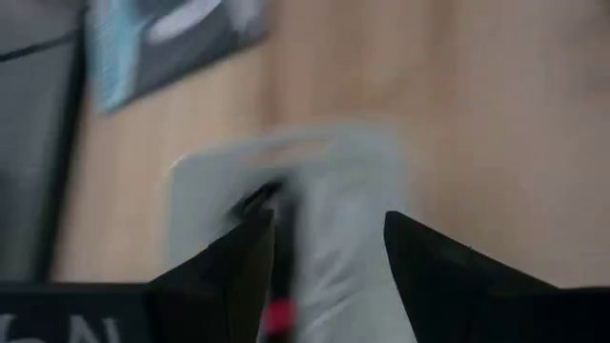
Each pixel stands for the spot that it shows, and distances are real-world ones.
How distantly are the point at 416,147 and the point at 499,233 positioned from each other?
70mm

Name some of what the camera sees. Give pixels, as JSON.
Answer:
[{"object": "red band", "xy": [276, 314]}]

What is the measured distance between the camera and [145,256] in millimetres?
278

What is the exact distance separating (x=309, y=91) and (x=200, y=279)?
0.20 metres

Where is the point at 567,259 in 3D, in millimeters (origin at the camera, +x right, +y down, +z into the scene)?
(139, 46, 163)

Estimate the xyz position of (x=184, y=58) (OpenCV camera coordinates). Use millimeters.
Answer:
(-116, -109, 290)

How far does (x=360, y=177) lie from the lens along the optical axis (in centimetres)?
20.7

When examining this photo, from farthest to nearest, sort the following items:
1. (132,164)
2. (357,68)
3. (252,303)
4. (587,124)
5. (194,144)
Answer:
(132,164) > (194,144) > (357,68) > (587,124) > (252,303)

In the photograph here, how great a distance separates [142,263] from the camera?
0.28 meters

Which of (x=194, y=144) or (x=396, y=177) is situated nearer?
(x=396, y=177)

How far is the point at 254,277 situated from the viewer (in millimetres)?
77

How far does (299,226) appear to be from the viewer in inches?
8.17

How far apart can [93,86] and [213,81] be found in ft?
0.53

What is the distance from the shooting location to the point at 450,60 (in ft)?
0.66

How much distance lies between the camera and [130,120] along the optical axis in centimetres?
31.4

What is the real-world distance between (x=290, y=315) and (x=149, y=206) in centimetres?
17.5

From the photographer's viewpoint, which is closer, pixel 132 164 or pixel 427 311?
pixel 427 311

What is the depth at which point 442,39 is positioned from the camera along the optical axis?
206 mm
